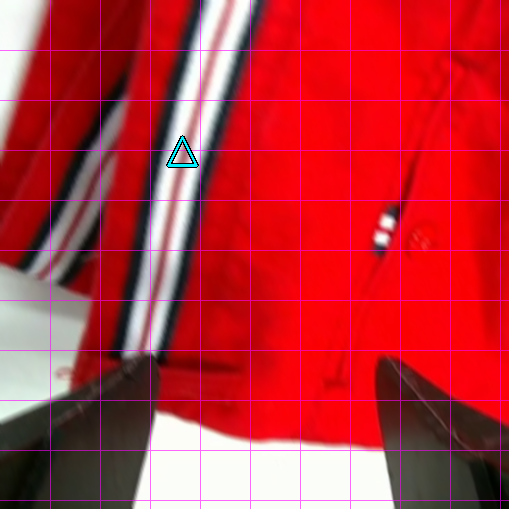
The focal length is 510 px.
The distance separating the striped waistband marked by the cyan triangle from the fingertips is 6.7 cm.
